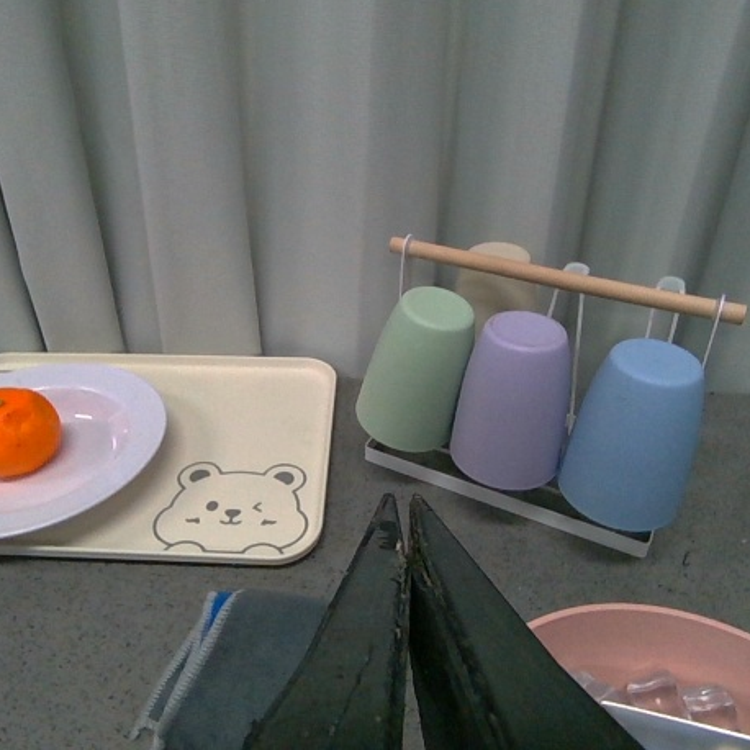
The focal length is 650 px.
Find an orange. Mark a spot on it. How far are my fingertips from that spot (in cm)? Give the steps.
Where the fingertips would meet: pixel (382, 511), depth ≈ 10.0 cm
Orange: pixel (9, 429), depth ≈ 50.9 cm
Ahead = object depth − fingertip depth = 50.9 − 10.0 = 40.9 cm
Right of the fingertips ≈ -26.1 cm
Down from the fingertips ≈ 2.8 cm
Total distance = √(ahead² + right² + down²) = √(40.9² + (-26.1)² + 2.8²) = 48.6 cm
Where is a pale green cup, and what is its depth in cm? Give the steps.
Location: (413, 382)
Edge pixels: (396, 447), (437, 287)
Span in the image = √((437 − 396)² + (447 − 287)²) = 165 px
Physical span ≈ 12.2 cm
Distance from the camera = focal length × physical span ÷ span in the image = 650 × 12.2 ÷ 165 = 48.1 cm
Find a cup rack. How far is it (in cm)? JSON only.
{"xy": [544, 505], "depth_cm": 49.1}
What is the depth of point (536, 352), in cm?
40.5
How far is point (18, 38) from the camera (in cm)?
50.8
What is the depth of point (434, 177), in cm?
58.3
